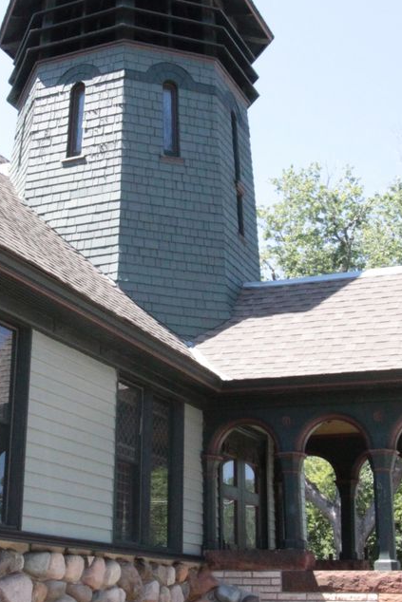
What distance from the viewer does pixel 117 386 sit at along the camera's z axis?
431 inches

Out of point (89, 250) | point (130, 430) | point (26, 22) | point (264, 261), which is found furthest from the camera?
point (264, 261)

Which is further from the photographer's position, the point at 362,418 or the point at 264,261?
the point at 264,261

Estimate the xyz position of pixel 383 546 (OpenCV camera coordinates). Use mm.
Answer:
(2055, 2769, 11688)

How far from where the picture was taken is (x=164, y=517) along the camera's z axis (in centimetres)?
1194

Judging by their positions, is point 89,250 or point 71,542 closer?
point 71,542

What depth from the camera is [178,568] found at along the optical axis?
1162cm

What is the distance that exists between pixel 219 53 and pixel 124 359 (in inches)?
277

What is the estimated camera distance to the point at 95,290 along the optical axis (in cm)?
1101

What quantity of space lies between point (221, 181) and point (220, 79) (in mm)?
1818

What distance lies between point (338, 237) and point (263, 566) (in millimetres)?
23370

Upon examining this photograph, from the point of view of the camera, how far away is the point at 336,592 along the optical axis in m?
11.3

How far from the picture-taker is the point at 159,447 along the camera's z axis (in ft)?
39.5

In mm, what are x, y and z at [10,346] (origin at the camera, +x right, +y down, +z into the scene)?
(-1688, 398, 9052)

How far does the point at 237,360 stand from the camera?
1298 cm

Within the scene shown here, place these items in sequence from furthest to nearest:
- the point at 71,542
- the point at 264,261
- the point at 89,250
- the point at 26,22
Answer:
1. the point at 264,261
2. the point at 26,22
3. the point at 89,250
4. the point at 71,542

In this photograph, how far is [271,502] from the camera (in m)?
15.6

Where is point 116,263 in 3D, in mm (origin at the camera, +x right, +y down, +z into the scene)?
(-1195, -533, 14401)

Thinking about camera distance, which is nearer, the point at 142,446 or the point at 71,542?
the point at 71,542

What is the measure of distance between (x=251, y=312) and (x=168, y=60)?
4.30 meters

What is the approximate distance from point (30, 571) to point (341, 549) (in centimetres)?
923

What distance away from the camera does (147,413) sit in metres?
11.5

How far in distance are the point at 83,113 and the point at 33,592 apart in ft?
29.0
